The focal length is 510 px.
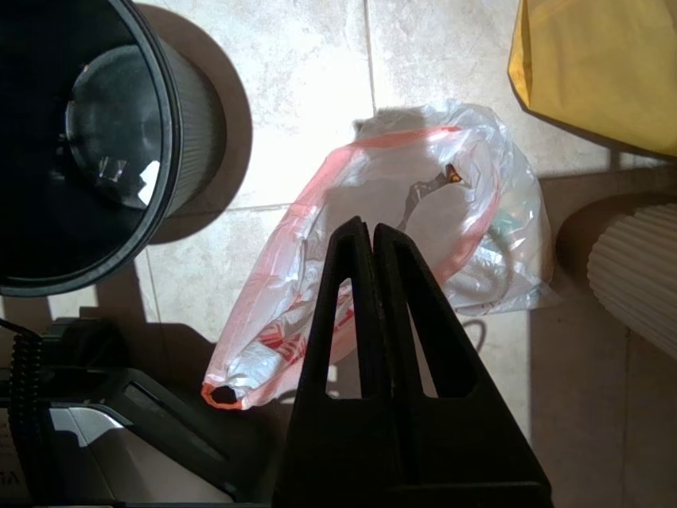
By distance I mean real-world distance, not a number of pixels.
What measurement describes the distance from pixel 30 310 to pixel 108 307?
107 mm

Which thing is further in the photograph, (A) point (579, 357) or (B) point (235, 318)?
(A) point (579, 357)

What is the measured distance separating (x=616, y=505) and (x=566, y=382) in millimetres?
207

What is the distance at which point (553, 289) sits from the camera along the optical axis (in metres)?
0.648

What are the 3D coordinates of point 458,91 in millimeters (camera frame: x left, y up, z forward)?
(-140, 191, 604)

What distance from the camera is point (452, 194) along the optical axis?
477mm

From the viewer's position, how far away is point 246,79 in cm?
60.4

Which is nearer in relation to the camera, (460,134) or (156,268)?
(460,134)

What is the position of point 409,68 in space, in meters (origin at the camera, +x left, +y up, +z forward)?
(-0.082, 0.216, 0.599)

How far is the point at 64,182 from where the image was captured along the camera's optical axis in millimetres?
596

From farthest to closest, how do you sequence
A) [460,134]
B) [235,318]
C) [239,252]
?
[239,252] → [460,134] → [235,318]

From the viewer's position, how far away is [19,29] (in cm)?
46.4

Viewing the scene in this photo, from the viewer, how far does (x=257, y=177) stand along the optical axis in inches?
24.87

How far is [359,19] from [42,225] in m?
0.409

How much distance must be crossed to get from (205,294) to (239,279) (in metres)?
0.049

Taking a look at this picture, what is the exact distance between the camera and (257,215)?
0.641 meters

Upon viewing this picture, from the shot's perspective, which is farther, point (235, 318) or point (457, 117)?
point (457, 117)

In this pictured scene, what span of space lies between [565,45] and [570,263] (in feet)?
0.855

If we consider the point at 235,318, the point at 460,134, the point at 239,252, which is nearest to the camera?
the point at 235,318

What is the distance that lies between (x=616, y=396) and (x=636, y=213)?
0.914ft

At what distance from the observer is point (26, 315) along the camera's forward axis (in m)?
0.677

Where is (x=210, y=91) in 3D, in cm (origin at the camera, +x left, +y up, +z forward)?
(14.2, 18.0, 56.6)

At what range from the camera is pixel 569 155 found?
62.0 centimetres
